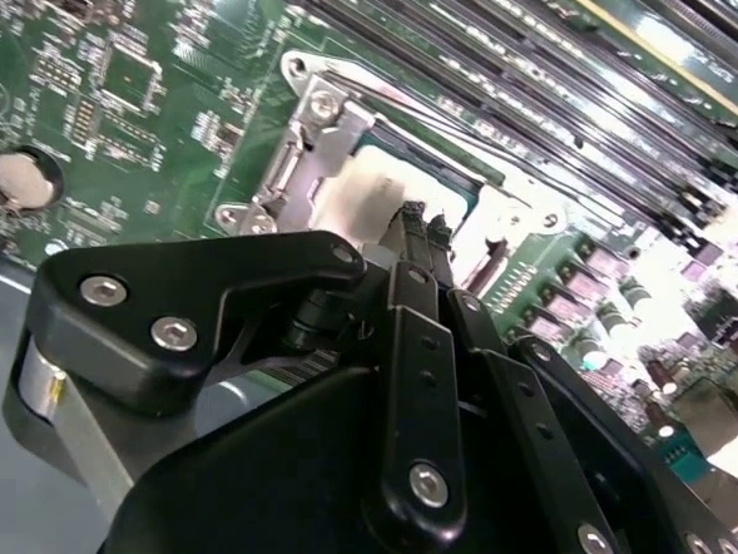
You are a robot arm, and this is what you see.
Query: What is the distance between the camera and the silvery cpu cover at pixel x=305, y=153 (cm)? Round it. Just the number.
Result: 15
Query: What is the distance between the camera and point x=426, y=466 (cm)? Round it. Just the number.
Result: 7
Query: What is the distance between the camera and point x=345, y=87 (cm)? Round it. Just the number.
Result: 15
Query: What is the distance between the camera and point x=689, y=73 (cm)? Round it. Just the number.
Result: 14
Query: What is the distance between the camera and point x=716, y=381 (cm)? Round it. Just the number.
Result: 19
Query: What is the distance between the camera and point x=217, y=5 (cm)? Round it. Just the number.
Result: 14
